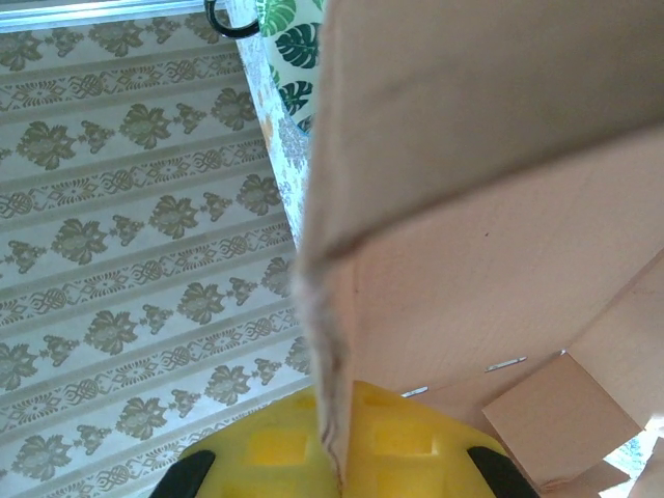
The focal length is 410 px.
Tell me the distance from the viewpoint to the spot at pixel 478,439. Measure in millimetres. 65 mm
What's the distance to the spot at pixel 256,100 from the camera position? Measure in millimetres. 552 mm
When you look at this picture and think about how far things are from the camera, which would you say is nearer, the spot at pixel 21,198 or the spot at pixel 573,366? the spot at pixel 573,366
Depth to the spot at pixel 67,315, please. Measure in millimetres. 579 mm
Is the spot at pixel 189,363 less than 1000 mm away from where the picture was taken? yes
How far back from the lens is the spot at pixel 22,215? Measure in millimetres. 559 mm
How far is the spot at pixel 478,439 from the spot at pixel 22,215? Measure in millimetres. 680 mm
